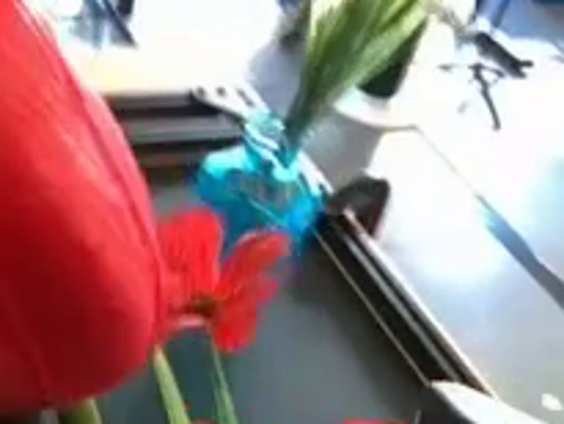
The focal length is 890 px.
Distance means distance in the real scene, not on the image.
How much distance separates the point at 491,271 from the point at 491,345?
288mm

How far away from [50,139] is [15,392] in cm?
2.6

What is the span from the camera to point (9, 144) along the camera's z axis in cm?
8.1

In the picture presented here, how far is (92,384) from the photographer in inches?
3.60

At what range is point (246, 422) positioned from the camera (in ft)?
1.838

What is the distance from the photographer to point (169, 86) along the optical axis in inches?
33.28

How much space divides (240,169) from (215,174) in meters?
0.018

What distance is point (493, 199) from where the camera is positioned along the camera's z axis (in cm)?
264.6

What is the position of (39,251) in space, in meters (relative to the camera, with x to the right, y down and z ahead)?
(-0.023, 0.004, 0.083)

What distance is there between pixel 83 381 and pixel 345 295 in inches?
23.75

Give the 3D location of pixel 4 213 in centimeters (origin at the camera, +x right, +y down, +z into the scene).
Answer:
(-2.6, 0.0, 8.1)

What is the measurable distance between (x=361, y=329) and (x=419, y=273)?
1.621 m

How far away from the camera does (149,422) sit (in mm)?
526

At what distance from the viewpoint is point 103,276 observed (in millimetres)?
88

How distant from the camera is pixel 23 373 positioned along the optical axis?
0.287 feet

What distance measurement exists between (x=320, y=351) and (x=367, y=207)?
6.51 inches

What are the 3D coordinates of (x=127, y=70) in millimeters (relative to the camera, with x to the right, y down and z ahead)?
(-149, -135, 854)

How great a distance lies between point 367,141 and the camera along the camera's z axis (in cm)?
273.2
